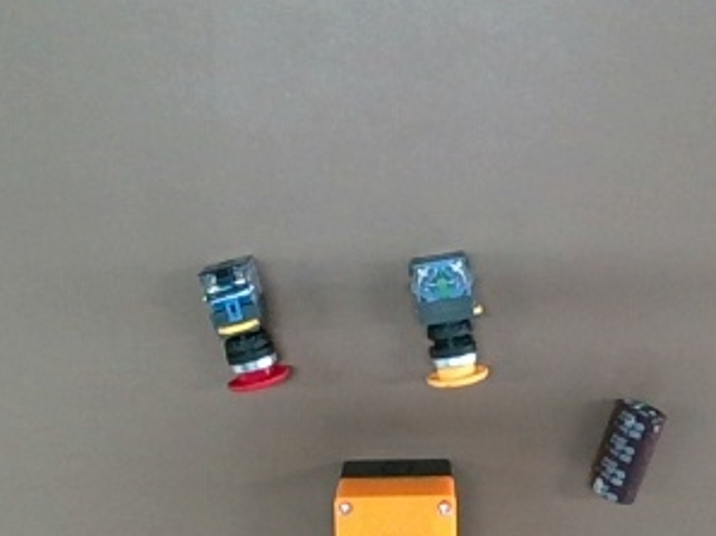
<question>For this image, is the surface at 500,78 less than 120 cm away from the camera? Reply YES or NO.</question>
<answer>YES</answer>
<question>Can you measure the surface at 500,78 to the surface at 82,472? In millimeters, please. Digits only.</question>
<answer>365</answer>
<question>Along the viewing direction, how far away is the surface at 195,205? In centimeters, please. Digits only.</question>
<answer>58.0</answer>
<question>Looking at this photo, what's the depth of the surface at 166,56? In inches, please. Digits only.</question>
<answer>22.3</answer>
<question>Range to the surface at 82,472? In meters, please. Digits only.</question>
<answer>0.613</answer>
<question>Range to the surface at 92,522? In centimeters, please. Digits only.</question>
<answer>61.9</answer>
